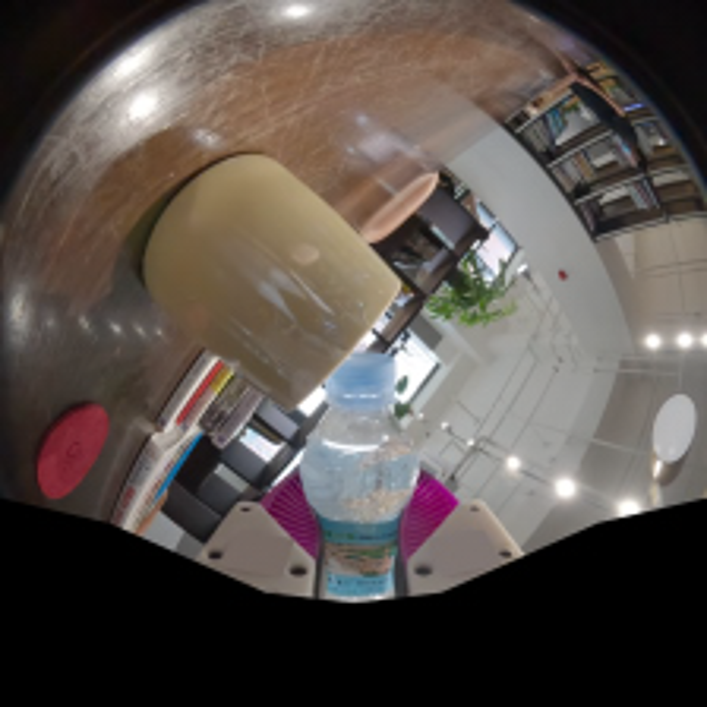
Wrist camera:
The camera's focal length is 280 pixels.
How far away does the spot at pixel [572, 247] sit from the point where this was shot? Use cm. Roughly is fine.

199 cm.

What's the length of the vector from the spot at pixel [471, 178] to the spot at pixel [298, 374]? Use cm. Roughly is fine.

323 cm.

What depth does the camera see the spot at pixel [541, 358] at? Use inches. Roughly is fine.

173 in.

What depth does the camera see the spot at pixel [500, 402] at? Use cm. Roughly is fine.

474 cm.

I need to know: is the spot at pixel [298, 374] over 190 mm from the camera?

No.

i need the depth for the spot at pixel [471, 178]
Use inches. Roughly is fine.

93 in.

